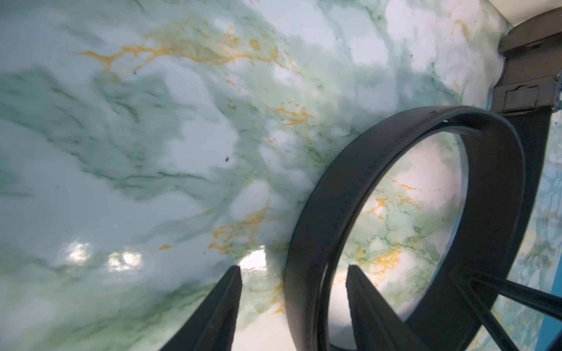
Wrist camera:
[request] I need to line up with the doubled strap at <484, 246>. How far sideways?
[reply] Right: 18.1 cm.
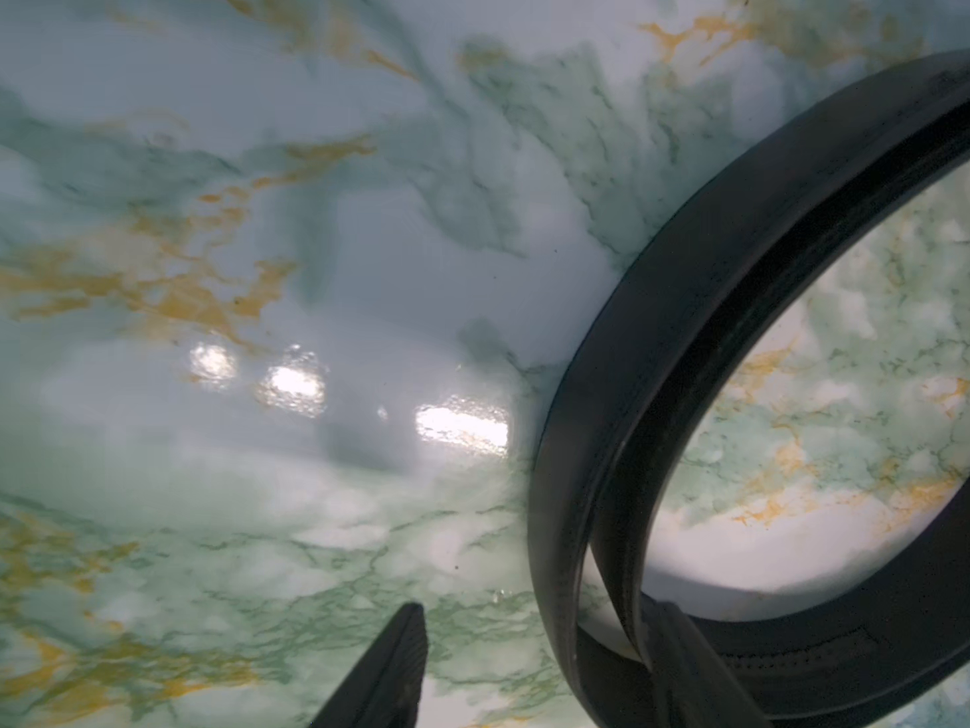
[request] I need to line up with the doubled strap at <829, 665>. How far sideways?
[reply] Right: 12.4 cm.
